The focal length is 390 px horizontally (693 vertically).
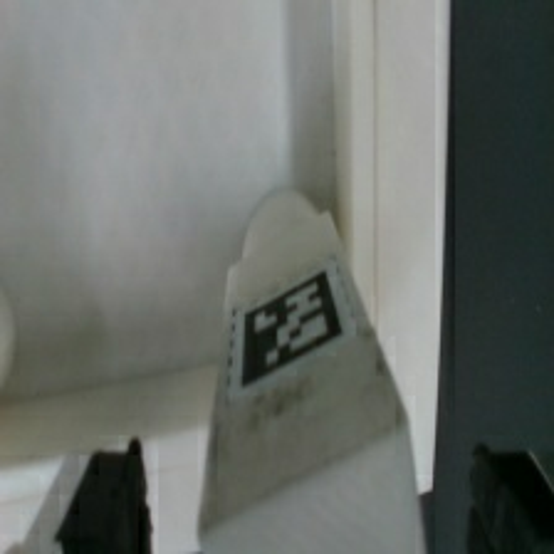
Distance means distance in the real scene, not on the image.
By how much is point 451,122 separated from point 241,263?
0.278ft

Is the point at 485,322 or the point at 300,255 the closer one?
the point at 300,255

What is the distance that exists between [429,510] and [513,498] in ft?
0.380

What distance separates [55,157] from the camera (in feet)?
0.433

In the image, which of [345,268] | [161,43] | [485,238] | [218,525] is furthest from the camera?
[485,238]

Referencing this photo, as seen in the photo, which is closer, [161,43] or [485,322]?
[161,43]

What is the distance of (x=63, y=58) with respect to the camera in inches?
4.97

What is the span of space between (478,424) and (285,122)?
114 mm

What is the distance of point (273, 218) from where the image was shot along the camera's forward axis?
0.431 feet

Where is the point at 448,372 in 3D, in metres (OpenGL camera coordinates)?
(0.071, -0.024, -0.165)

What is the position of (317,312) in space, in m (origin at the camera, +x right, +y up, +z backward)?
(0.008, -0.005, -0.085)

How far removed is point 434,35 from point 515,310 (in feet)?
0.289

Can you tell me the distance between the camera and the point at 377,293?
0.124 m

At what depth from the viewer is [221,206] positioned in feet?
0.458

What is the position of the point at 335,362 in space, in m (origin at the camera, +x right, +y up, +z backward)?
(0.010, -0.009, -0.072)

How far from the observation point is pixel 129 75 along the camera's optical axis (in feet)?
0.423

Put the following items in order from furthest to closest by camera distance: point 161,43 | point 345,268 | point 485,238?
point 485,238
point 161,43
point 345,268

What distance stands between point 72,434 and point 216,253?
5.8cm

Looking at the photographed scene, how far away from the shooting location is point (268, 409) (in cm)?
7.0

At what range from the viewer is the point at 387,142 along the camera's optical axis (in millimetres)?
115

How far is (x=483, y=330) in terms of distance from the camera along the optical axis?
0.535ft

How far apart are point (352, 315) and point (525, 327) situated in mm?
122

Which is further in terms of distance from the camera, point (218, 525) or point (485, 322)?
point (485, 322)
